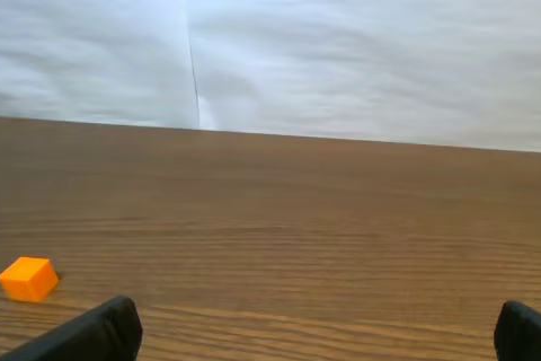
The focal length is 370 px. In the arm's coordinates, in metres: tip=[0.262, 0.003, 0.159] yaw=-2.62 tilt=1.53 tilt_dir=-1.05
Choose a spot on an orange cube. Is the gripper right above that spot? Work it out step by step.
Orange cube: at (26, 280)
Going straight down, the gripper lands: below the picture
Offset right in the picture: about -0.238 m
Offset up in the picture: about 0.156 m
Picture right, in the arm's axes = (cos(yaw), sin(yaw)) = (cos(-2.62), sin(-2.62)) = (-0.867, -0.498)
Picture up, in the arm's axes = (-sin(yaw), cos(yaw)) = (0.498, -0.867)
Move = offset right * picture right + offset up * picture up = -0.238 * (-0.867, -0.498) + 0.156 * (0.498, -0.867) = (0.284, -0.017) m
Target = tip + move = (0.262, 0.003) + (0.284, -0.017) = (0.546, -0.014) m
Distance to move = sqrt(0.284^2 + (-0.017)^2) = 0.285 m
Lined up (within 0.02 m)? 0.285 >= 0.02, so no
